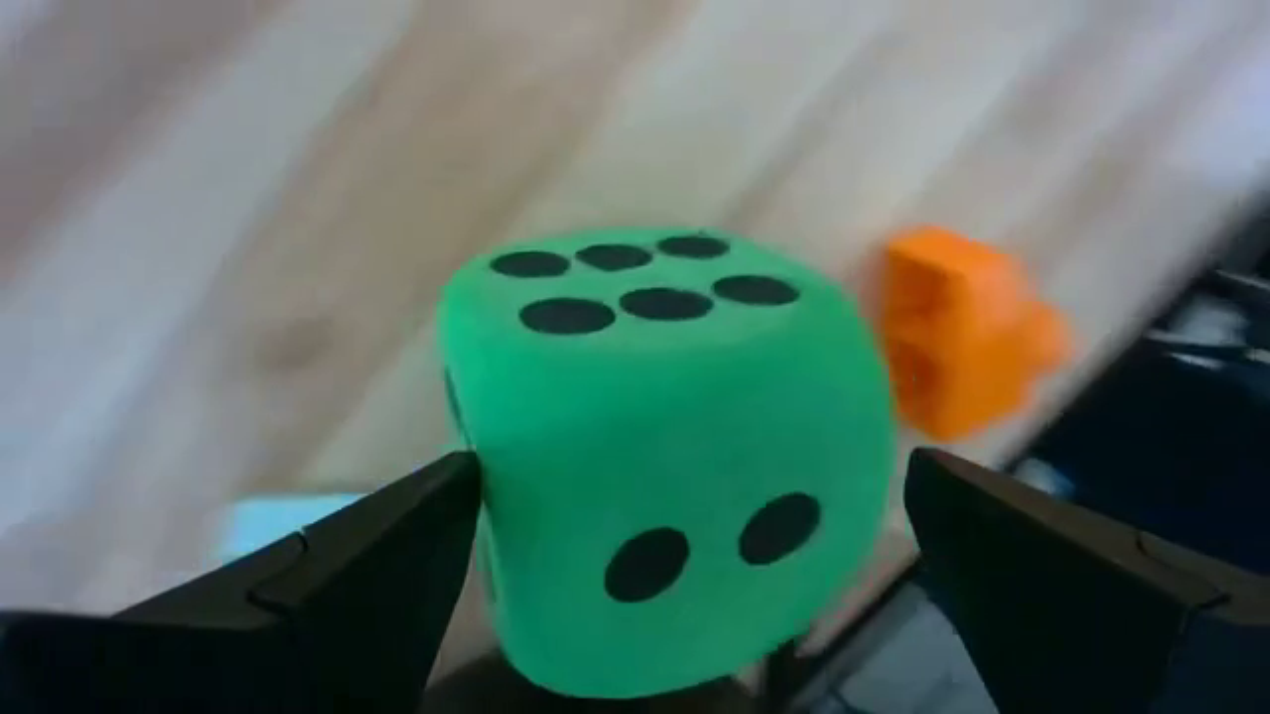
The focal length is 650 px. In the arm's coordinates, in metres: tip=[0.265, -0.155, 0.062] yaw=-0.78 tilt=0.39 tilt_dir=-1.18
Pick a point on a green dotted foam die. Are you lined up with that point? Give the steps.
Green dotted foam die: at (671, 393)
Going straight down, the gripper lands at: (699, 474)
Gap right in the picture ~ -0.006 m
Gap up in the picture ~ 0.018 m
Picture right, in the arm's axes = (cos(yaw), sin(yaw)) = (cos(-0.78), sin(-0.78)) = (0.711, -0.703)
Picture up, in the arm's axes = (-sin(yaw), cos(yaw)) = (0.703, 0.711)
Move = gap right * picture right + gap up * picture up = -0.006 * (0.711, -0.703) + 0.018 * (0.703, 0.711) = (0.008, 0.017) m
Target = tip + move = (0.265, -0.155) + (0.008, 0.017) = (0.273, -0.138) m
Distance to move = sqrt(0.008**2 + 0.017**2) = 0.019 m
Lined up (within 0.02 m)? 0.019 < 0.02, so yes
